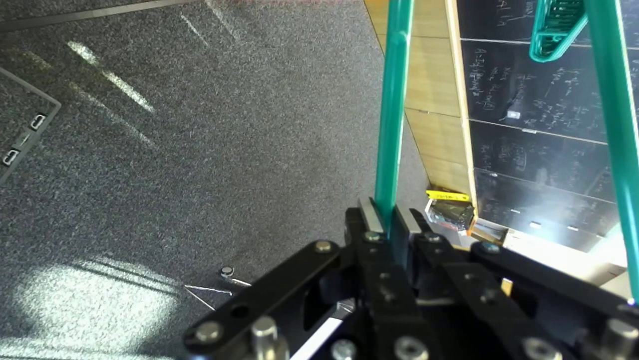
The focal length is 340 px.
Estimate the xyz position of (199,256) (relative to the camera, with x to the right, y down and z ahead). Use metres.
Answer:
(-0.681, 0.457, 2.023)

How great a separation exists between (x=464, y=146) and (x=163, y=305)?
352.7 cm

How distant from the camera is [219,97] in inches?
71.68

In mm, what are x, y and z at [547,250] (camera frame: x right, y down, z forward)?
(4160, 1261, 6102)

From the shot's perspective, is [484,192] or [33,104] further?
[484,192]

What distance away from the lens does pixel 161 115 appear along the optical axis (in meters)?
1.591

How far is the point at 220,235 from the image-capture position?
211.2 cm

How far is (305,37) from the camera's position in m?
2.238

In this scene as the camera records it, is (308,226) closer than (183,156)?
No

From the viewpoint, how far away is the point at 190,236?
1927 millimetres

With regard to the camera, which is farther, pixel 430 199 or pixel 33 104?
pixel 430 199

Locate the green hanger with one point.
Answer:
(391, 125)

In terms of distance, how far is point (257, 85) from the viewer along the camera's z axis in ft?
6.630

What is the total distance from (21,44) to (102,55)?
248 millimetres

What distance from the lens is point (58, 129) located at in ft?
4.210

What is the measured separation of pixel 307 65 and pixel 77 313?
189.2cm

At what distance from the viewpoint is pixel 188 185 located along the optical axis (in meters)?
1.825

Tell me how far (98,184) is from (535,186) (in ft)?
14.649
